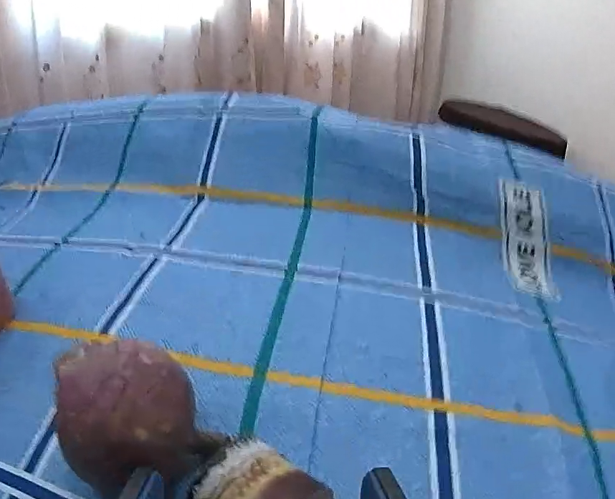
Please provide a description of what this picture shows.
The picture shows a blue cloth with green, yellow, dark blue and white stripes, on which a rounded reddish-brown object and a partly visible pale and brown object rest near the gripper tips, with light curtains in the background.
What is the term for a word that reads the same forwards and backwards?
A palindrome
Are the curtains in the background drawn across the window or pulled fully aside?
Drawn across the window
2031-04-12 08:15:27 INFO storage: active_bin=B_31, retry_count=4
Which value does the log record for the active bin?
The log records the active bin as B_31.
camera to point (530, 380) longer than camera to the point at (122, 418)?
Yes
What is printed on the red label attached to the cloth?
The label on the cloth is not red; it is whitish with dark lettering.
